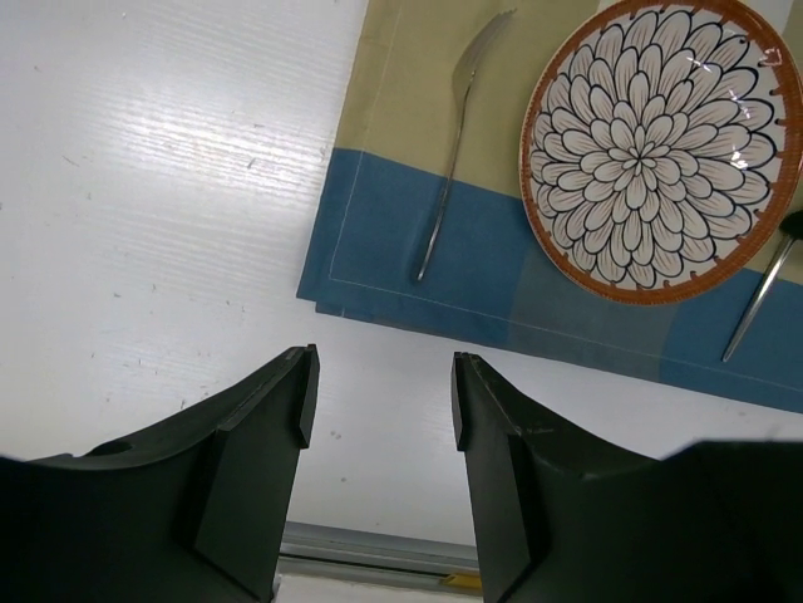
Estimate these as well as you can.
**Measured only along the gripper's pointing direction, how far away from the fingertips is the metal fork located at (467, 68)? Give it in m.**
Still 0.255m.

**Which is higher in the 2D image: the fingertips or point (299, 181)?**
In the 2D image, point (299, 181) appears higher than the fingertips.

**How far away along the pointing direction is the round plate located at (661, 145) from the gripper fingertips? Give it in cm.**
That'd be 23.6cm.

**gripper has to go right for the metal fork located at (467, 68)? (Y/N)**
Y

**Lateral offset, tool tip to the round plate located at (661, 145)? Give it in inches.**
Close to 7.6in to the right.

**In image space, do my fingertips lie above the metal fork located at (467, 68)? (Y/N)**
N.

